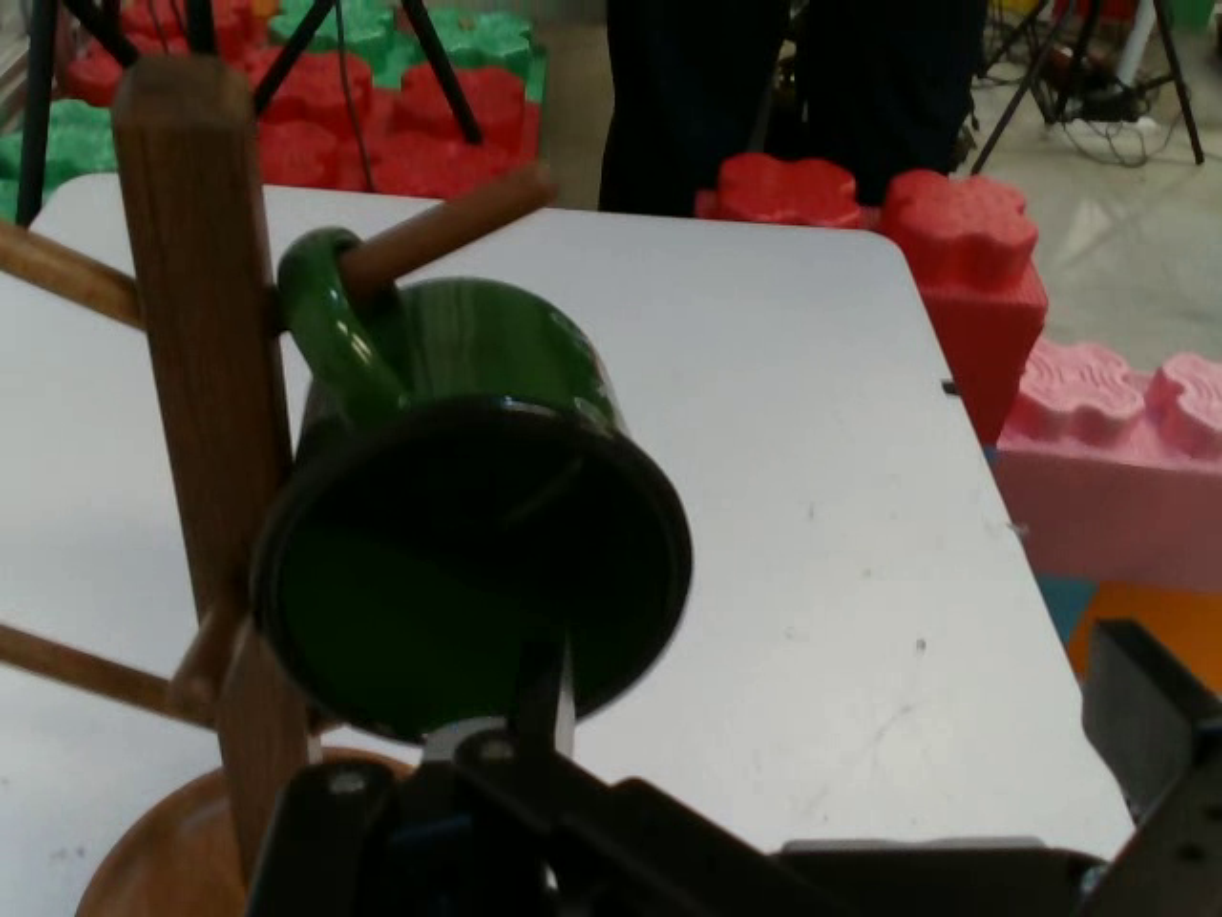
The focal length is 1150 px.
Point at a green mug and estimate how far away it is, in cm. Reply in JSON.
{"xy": [472, 511], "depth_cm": 31.6}
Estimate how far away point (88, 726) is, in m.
0.49
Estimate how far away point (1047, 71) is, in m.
2.66
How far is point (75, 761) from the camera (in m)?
0.47
